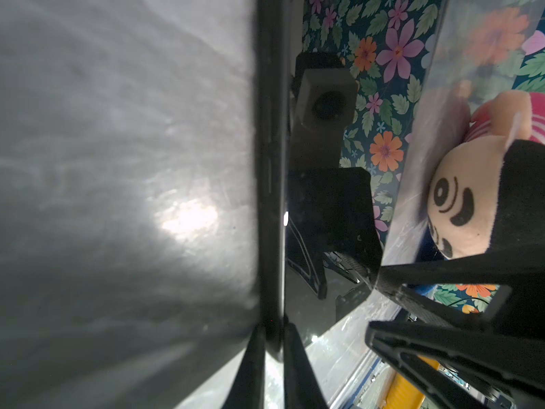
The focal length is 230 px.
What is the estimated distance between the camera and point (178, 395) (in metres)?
0.077

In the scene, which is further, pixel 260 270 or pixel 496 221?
pixel 496 221

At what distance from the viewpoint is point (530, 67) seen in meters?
0.424

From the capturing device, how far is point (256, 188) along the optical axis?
71 mm

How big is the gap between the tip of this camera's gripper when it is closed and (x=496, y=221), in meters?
0.177

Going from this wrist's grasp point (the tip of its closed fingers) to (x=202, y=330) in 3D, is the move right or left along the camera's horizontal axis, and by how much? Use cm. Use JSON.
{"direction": "left", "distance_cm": 2.4}

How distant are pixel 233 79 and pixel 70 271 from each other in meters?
0.050

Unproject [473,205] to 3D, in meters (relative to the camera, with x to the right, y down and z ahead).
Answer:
(0.152, 0.001, 0.168)

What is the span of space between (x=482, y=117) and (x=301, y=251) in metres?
0.267

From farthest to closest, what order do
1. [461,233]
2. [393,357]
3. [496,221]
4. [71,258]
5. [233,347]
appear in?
[461,233] → [496,221] → [393,357] → [233,347] → [71,258]

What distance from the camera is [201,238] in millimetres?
63

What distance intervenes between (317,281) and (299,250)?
20 millimetres

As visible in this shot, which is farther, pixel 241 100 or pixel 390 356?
pixel 390 356

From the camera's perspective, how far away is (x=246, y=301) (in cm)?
8.5

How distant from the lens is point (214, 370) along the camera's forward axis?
0.086 meters

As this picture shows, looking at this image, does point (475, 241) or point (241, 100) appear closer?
point (241, 100)

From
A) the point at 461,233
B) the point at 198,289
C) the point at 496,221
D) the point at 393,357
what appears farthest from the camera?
the point at 461,233

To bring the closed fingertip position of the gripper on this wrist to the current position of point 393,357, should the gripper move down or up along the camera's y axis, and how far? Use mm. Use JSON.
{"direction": "down", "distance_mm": 27}

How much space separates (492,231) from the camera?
0.533 ft

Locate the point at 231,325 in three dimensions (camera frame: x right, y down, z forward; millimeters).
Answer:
(-15, 42, 84)

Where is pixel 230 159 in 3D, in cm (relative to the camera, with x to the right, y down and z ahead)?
(-1.1, -1.1, 6.0)

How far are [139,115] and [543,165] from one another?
8.97 inches

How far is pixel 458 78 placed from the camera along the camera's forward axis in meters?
0.173

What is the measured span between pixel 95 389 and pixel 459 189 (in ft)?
0.763

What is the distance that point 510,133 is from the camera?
15.7cm

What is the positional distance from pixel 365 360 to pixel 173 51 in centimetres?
35.5

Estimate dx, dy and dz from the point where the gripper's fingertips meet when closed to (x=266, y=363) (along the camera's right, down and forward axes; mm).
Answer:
(-3, 12, 3)
